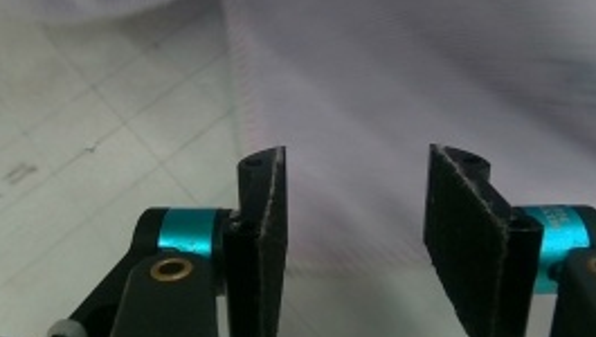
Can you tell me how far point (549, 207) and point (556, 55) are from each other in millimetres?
79

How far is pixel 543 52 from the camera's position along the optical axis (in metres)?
0.140

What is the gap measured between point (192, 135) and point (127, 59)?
0.126ft

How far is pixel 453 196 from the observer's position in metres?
0.087

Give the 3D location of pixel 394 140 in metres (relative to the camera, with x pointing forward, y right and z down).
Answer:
(0.131, 0.026, -0.008)

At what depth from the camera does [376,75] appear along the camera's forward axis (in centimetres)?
14.2

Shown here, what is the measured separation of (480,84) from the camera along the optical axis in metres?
0.137

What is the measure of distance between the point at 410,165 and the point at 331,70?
0.125 feet

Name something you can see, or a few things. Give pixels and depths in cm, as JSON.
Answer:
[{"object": "towel", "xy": [531, 70], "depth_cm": 13.8}]

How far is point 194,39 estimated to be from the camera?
156 millimetres

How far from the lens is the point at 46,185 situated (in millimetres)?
135

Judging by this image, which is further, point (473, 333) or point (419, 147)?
point (419, 147)

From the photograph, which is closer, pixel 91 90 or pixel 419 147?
pixel 419 147

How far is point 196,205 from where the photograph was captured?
12.7 centimetres

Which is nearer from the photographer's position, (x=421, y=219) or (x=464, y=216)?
(x=464, y=216)

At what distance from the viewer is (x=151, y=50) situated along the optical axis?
0.510 feet

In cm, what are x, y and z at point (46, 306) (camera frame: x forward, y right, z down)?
(11.8, -6.0, 3.3)

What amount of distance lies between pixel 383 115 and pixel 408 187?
23 mm
